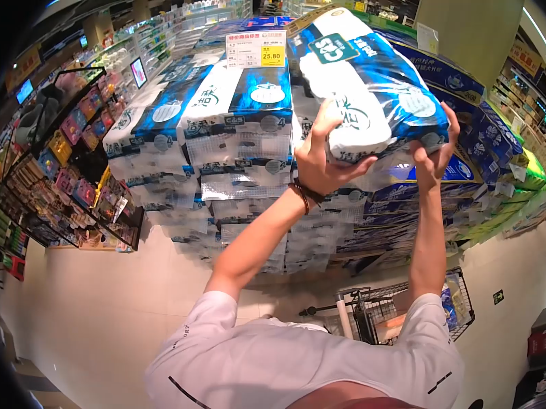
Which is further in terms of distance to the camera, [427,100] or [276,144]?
[276,144]

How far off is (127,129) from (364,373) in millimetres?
573

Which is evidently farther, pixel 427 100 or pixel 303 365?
pixel 427 100

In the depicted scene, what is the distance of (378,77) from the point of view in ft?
0.887

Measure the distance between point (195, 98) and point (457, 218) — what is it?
3.603 feet

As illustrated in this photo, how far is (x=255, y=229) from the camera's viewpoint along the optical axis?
1.258ft

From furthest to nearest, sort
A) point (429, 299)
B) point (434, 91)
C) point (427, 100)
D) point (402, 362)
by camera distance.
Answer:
point (434, 91)
point (429, 299)
point (427, 100)
point (402, 362)

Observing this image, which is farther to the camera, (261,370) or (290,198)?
(290,198)

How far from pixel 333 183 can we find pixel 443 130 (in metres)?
0.199

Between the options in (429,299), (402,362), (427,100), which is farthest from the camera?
(429,299)

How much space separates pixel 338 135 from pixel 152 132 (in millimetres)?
324

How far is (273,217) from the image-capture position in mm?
376

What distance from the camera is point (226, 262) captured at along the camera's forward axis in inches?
14.93

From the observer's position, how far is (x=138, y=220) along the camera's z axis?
5.488ft

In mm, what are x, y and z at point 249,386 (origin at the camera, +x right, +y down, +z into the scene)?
(-32, 199, 167)

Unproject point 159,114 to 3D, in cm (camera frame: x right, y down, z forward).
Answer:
(-23.1, -18.2, 35.0)

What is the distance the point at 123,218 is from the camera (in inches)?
60.53

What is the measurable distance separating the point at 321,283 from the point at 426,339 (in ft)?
4.210

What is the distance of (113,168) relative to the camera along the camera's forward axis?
437 mm

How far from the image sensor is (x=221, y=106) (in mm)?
344

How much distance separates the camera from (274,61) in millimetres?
430

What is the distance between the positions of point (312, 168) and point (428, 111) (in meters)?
0.208

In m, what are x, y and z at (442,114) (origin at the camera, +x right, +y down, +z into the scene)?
(0.249, -0.142, 0.218)
